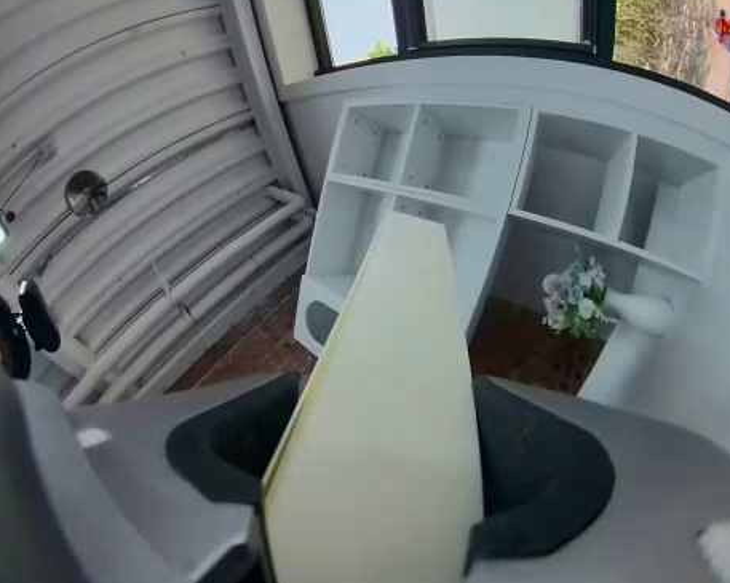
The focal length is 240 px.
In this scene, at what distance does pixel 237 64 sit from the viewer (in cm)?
96.7

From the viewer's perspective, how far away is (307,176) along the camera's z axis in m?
1.546

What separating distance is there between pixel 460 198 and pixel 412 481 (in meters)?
0.591

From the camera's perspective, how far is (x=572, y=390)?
31.54 inches

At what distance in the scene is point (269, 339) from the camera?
132.8 cm

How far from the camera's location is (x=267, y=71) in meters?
0.997

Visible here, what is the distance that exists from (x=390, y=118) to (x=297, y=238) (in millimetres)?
1016

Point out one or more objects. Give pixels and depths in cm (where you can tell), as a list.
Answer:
- board (388, 414)
- white cubby shelf (508, 190): 46.0 cm

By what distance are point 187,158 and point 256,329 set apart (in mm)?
1094

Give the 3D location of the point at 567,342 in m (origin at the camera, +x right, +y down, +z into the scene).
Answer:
(0.954, 0.273, 0.930)

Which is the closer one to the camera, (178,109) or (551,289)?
(551,289)

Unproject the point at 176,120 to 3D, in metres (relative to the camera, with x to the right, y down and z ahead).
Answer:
(-1.077, -0.902, 0.957)

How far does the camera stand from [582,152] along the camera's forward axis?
453 millimetres

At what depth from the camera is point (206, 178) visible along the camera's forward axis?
48.90 inches

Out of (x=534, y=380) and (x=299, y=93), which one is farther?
(x=299, y=93)

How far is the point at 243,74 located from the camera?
1004mm

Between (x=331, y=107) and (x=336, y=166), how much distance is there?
0.516 m

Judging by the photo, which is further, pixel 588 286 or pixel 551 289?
pixel 551 289
